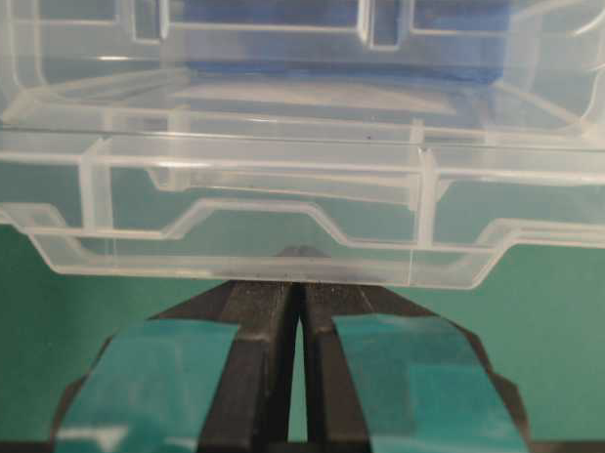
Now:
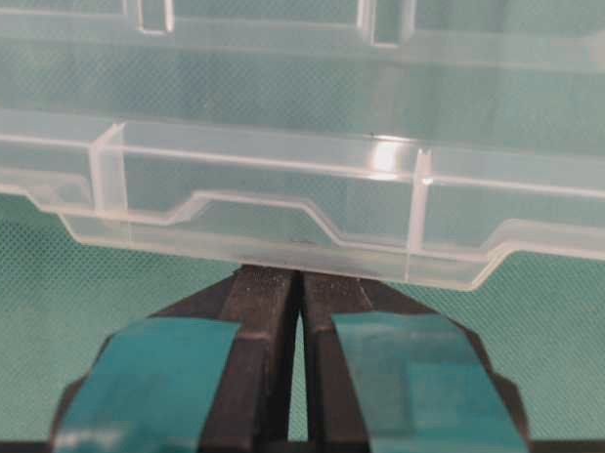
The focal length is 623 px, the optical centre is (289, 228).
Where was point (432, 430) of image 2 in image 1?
on the gripper
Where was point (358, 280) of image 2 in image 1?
moved
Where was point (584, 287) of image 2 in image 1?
out of view
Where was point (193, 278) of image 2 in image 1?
out of view
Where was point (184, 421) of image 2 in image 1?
on the gripper
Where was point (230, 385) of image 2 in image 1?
on the gripper
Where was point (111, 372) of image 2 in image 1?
on the gripper
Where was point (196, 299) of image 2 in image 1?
on the gripper
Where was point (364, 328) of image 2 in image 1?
moved
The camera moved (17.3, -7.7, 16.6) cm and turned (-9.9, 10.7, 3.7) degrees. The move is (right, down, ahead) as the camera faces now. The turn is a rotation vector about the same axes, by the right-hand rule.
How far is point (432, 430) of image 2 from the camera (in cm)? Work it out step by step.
Match in image 1: it moves with the camera, so can't triangulate
Depth by eye ≈ 6.5 cm
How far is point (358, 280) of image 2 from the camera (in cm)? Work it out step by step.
Match in image 1: it moved, so can't triangulate
Depth by eye ≈ 11.8 cm
